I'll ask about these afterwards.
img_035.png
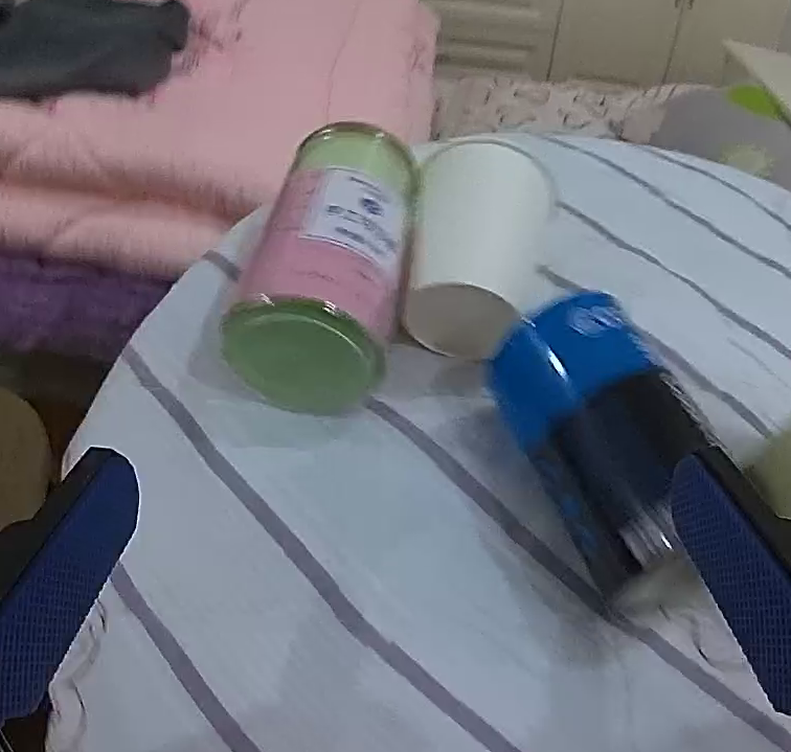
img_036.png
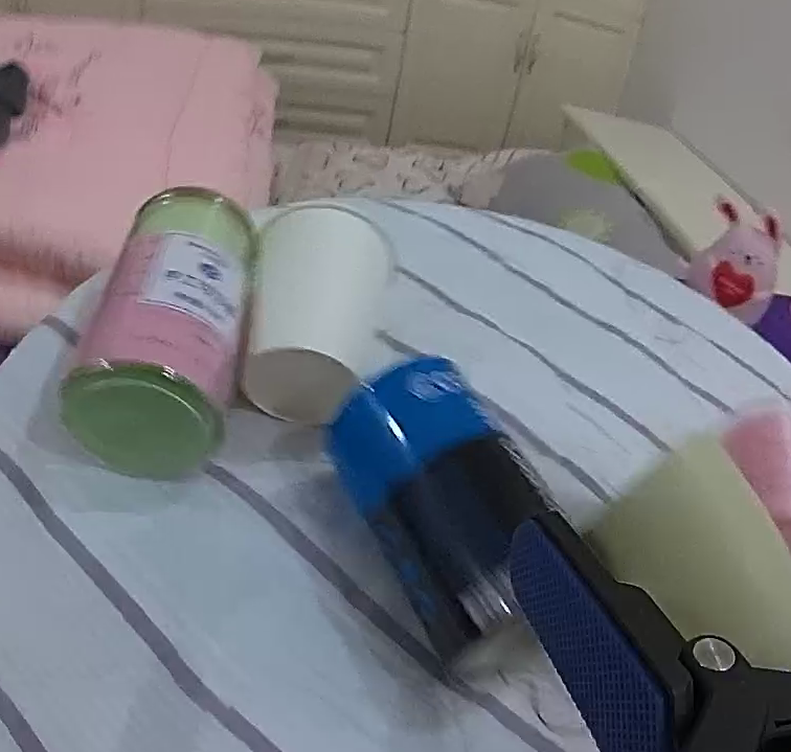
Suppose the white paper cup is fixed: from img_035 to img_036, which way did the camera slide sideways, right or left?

Right

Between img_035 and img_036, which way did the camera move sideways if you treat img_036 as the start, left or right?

Left

